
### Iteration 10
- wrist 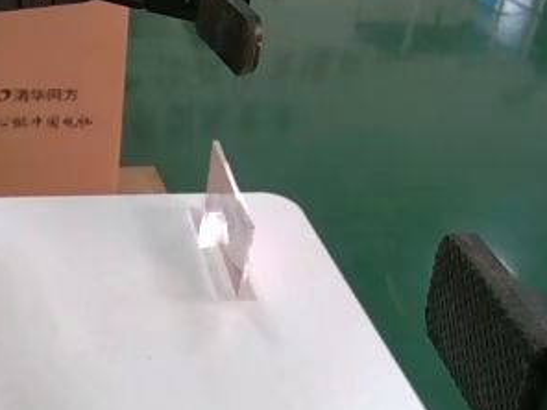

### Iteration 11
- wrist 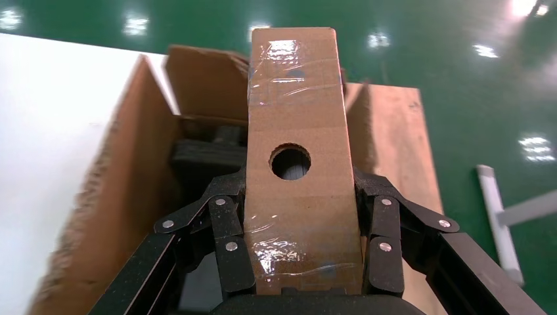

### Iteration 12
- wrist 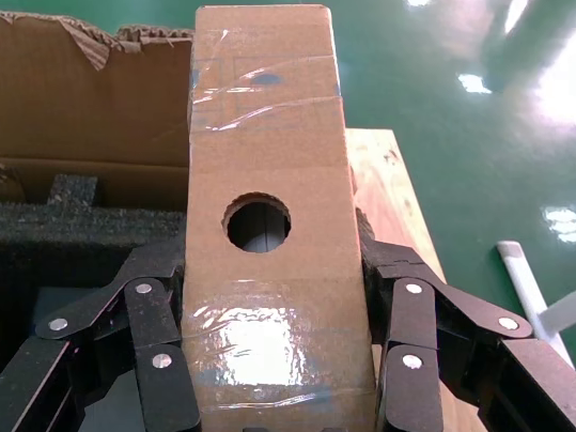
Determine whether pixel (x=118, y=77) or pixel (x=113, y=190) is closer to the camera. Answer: pixel (x=118, y=77)
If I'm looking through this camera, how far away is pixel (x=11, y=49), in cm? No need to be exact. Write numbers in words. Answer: thirty-three centimetres
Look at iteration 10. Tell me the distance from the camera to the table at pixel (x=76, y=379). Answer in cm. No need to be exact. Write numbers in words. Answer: seventy-four centimetres
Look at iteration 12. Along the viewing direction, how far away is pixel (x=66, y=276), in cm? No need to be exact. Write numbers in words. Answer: forty-two centimetres
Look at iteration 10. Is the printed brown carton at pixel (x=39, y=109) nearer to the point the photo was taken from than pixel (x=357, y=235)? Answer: yes
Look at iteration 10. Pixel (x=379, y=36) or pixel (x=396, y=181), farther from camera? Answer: pixel (x=379, y=36)
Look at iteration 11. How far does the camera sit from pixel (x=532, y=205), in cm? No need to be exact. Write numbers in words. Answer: one hundred twenty-four centimetres
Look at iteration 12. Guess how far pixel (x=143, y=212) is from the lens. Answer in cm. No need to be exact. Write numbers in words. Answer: forty-two centimetres
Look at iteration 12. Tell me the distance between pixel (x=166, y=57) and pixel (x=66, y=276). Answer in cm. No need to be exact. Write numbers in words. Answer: twenty-three centimetres
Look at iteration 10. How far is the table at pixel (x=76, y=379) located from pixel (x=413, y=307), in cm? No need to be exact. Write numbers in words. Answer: one hundred seventeen centimetres
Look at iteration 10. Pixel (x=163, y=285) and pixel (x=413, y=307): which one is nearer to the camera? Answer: pixel (x=163, y=285)
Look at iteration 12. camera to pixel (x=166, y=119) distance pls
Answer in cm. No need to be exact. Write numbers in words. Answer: forty-one centimetres
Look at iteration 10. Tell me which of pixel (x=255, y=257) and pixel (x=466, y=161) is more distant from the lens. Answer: pixel (x=466, y=161)
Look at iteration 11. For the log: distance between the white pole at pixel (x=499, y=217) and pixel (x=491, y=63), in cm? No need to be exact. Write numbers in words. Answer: one hundred seven centimetres
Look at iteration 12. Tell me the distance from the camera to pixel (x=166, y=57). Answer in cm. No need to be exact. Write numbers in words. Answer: thirty-six centimetres
